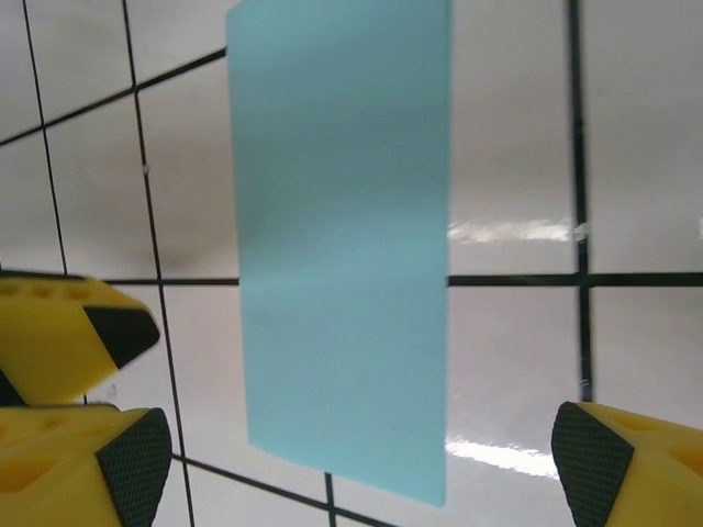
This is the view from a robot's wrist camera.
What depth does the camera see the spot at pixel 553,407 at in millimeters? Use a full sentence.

The camera's distance to the spot at pixel 553,407 comes out to 134 millimeters.

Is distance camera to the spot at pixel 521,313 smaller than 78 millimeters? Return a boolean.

False

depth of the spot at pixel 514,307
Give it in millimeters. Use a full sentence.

The camera sees the spot at pixel 514,307 at a depth of 136 millimeters.

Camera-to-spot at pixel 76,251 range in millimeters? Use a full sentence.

In this image, the depth of the spot at pixel 76,251 is roughly 272 millimeters.

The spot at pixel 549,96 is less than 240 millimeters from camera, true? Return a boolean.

True

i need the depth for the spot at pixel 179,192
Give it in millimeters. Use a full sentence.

The spot at pixel 179,192 lies at roughly 212 millimeters from the camera.

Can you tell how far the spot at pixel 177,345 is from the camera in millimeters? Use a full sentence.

Along the camera's viewing axis, the spot at pixel 177,345 is 230 millimeters out.

